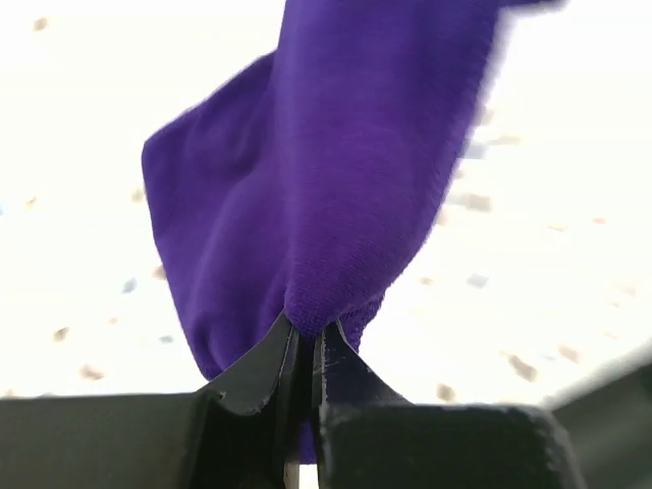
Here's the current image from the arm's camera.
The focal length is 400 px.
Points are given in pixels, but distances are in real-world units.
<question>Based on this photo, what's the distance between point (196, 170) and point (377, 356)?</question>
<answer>0.200 meters</answer>
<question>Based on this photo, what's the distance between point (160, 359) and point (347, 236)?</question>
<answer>0.238 meters</answer>
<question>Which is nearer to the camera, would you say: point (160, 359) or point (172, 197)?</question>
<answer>Point (172, 197)</answer>
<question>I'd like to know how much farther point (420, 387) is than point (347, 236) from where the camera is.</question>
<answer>0.201 meters</answer>
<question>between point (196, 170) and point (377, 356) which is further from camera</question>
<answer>Point (377, 356)</answer>
